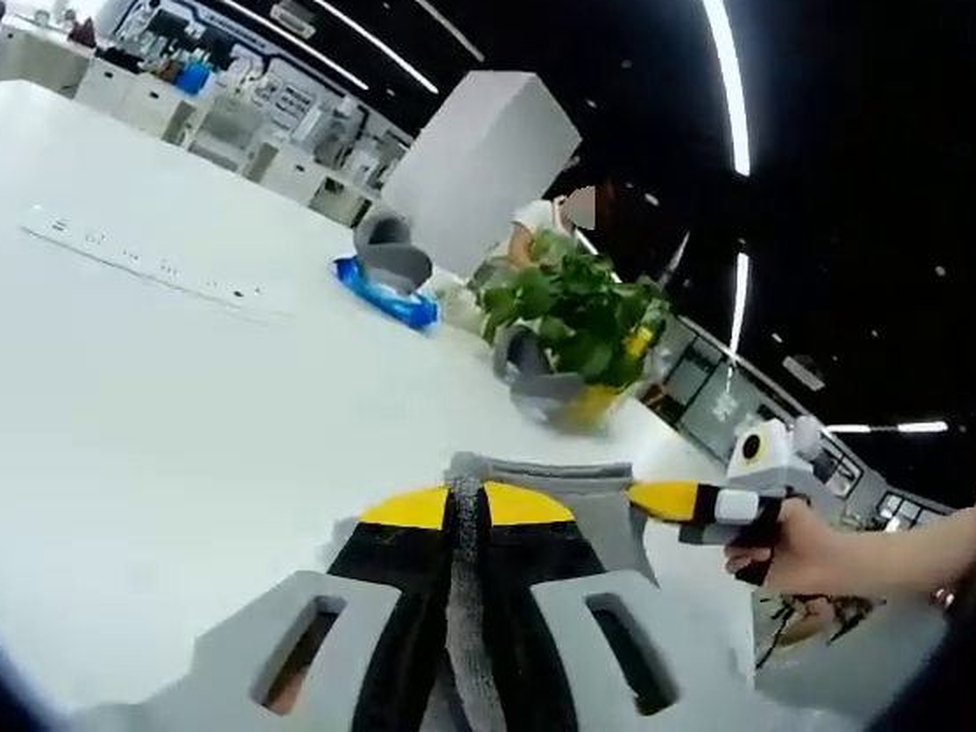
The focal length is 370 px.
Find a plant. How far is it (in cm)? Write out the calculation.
Location: (585, 315)
Edge pixels: (549, 358), (597, 256)
Apparent size = √((597 − 549)² + (358 − 256)²) = 113 px
True size ≈ 19.6 cm
Depth = focal length × true size / apparent size = 370 × 19.6 / 113 = 64.2 cm
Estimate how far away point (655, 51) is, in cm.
194.2
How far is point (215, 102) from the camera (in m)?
1.684
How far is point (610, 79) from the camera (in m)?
2.593
